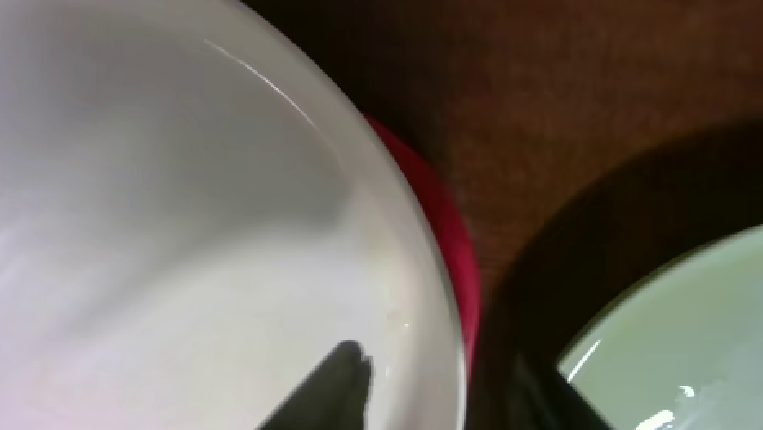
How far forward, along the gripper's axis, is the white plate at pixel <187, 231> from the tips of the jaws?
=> 0.040 meters
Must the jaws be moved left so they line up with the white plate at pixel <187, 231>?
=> yes
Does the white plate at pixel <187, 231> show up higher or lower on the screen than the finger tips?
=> higher
